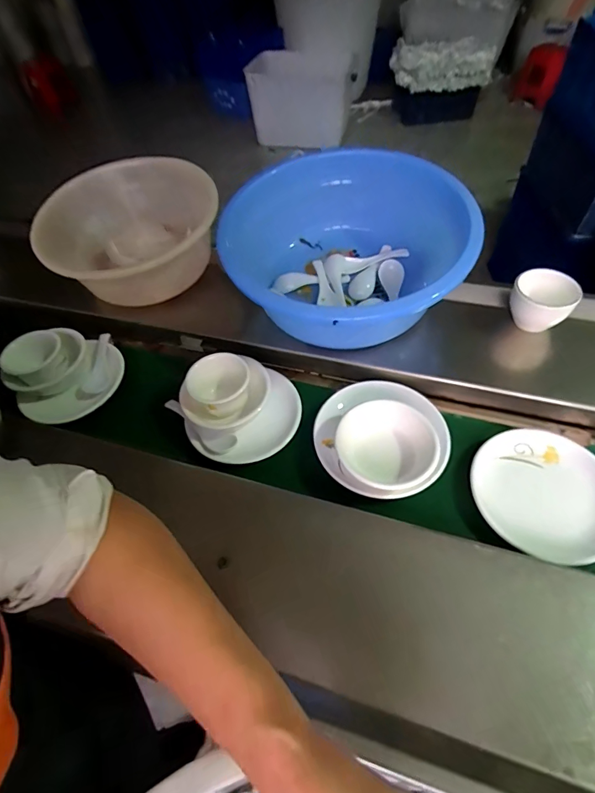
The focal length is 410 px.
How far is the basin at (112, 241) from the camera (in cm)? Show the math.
Opposite edges: (29, 231), (210, 231)
True span ≈ 28.6 cm
Span in pixels = 210 - 29 = 181 px
Depth = focal length × true span / span in pixels = 410 × 28.6 / 181 = 64.8 cm
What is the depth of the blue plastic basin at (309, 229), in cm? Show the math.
Opposite edges: (215, 241), (484, 241)
True span ≈ 37.4 cm
Span in pixels = 484 - 215 = 269 px
Depth = focal length × true span / span in pixels = 410 × 37.4 / 269 = 57.0 cm
